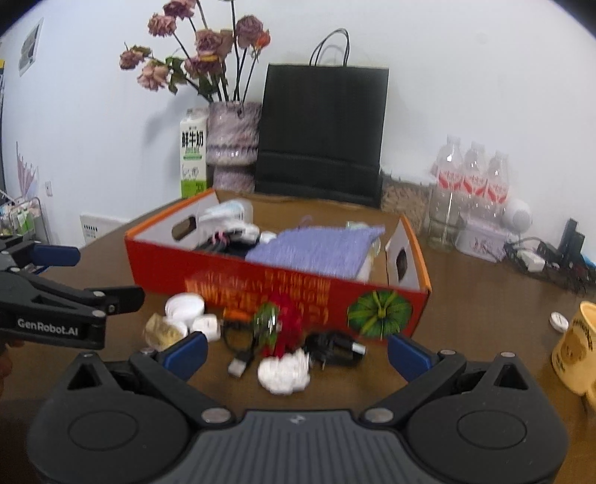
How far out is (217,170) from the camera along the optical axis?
1.958 feet

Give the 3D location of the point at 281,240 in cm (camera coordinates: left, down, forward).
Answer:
(2.1, -3.5, 34.0)

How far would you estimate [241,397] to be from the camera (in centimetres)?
19.7

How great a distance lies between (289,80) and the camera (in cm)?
46.5

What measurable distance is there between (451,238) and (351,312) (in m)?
0.355

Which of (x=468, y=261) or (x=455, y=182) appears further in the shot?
(x=455, y=182)

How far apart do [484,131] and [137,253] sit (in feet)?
2.306

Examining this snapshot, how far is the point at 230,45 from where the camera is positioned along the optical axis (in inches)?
15.49

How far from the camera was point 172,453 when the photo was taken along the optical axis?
4.0 cm

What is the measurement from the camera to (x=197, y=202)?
0.416 metres

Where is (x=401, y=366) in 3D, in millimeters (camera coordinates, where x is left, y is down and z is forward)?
(-47, 44, 114)

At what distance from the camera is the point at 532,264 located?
0.439 meters

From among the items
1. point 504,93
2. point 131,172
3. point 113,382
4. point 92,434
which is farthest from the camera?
point 131,172

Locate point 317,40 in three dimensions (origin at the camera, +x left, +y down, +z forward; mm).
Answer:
(-43, -535, 483)

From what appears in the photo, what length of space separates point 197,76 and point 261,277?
564 millimetres

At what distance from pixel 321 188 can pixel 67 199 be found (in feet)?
4.230

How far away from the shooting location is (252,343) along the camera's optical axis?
0.242m

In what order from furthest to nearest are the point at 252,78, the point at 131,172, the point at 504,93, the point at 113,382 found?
the point at 131,172
the point at 252,78
the point at 504,93
the point at 113,382

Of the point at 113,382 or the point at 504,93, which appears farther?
the point at 504,93

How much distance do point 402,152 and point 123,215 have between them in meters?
0.980

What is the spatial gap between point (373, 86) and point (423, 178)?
0.201 m

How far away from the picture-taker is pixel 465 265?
0.439m
